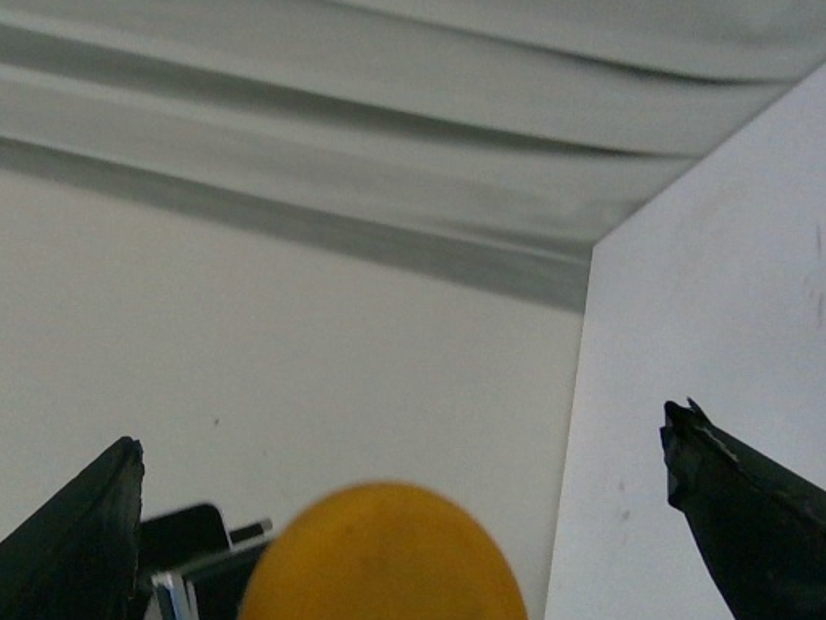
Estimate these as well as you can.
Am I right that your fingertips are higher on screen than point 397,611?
Yes.
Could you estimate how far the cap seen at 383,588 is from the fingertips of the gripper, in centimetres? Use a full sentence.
The separation between the fingertips and the cap seen at 383,588 measures 2.4 centimetres.
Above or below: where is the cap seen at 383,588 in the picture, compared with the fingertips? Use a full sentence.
The cap seen at 383,588 appears below the fingertips in the picture.
